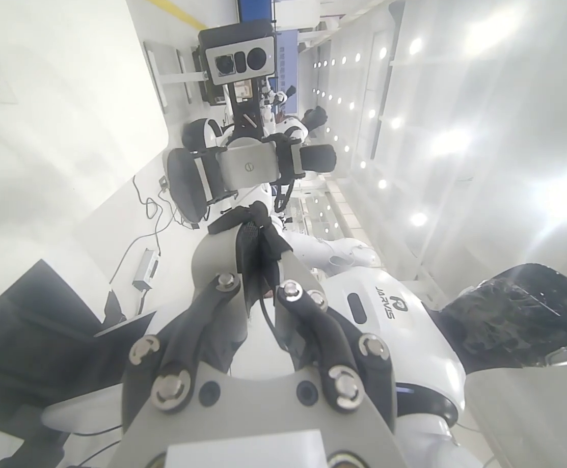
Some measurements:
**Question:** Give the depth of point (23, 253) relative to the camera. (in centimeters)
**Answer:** 26.8 cm

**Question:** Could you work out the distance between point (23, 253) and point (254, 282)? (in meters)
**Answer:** 0.356 m

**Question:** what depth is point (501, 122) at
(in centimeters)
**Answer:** 362.8 cm

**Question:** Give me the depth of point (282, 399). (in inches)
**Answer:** 2.2 in

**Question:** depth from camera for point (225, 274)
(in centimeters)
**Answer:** 9.6 cm

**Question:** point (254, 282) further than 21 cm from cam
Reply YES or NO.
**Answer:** NO

